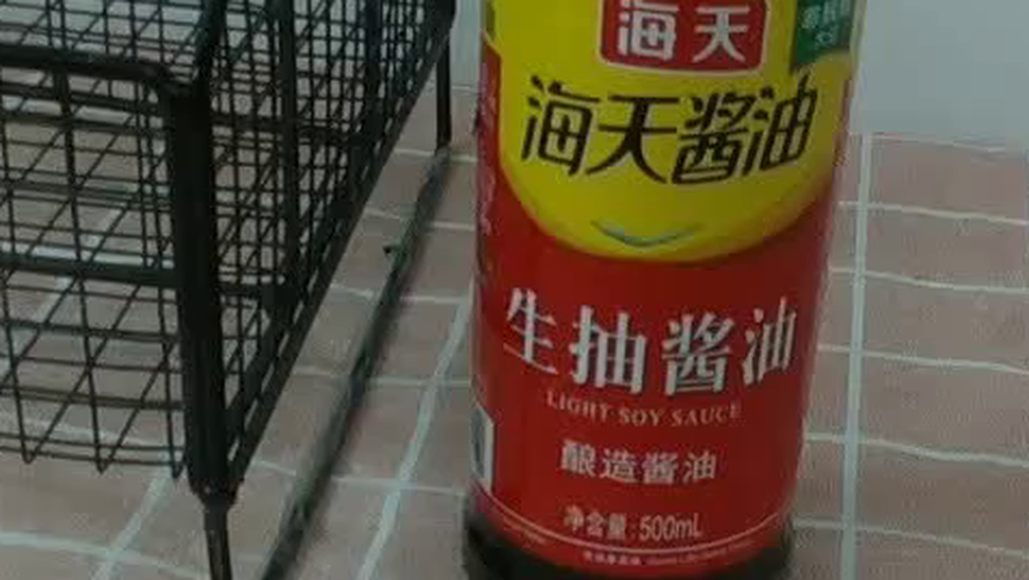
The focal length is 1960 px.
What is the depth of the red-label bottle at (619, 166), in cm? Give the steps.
Physical size ~ 6.0 cm
Opposite edges: (479, 162), (835, 173)
Size in the image = sqrt((835 - 479)**2 + (173 - 162)**2) = 356 px
Distance = focal length * physical size / size in the image = 1960 * 6.0 / 356 = 33.0 cm
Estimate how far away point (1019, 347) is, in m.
0.506
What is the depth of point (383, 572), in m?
0.419
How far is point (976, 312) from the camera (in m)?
0.519
